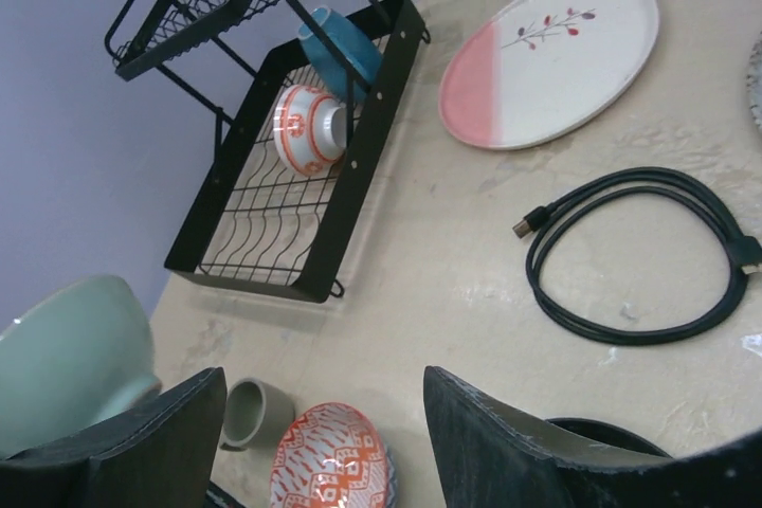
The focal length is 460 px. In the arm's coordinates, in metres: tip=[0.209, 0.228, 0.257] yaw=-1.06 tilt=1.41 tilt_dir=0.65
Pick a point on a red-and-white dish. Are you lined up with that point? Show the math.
Red-and-white dish: at (309, 127)
Spot straight below the gripper: (561, 480)
Error right in the image ~ -0.138 m
Error up in the image ~ 0.375 m
Image right, in the arm's axes = (cos(yaw), sin(yaw)) = (cos(-1.06), sin(-1.06)) = (0.489, -0.872)
Image up, in the arm's axes = (-sin(yaw), cos(yaw)) = (0.872, 0.489)
Move = error right * image right + error up * image up = -0.138 * (0.489, -0.872) + 0.375 * (0.872, 0.489) = (0.260, 0.304) m
Target = tip + move = (0.209, 0.228) + (0.260, 0.304) = (0.469, 0.532) m
Length of the move = sqrt(0.260**2 + 0.304**2) = 0.400 m
Lined up (within 0.02 m)? 0.400 >= 0.02, so no
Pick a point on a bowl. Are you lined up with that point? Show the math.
Bowl: at (51, 361)
Spot straight below the gripper: (561, 480)
Error right in the image ~ -0.151 m
Error up in the image ~ 0.037 m
Image right, in the arm's axes = (cos(yaw), sin(yaw)) = (cos(-1.06), sin(-1.06)) = (0.489, -0.872)
Image up, in the arm's axes = (-sin(yaw), cos(yaw)) = (0.872, 0.489)
Move = error right * image right + error up * image up = -0.151 * (0.489, -0.872) + 0.037 * (0.872, 0.489) = (-0.042, 0.150) m
Target = tip + move = (0.209, 0.228) + (-0.042, 0.150) = (0.167, 0.378) m
Length of the move = sqrt((-0.042)**2 + 0.150**2) = 0.156 m
Lined up (within 0.02 m)? 0.156 >= 0.02, so no
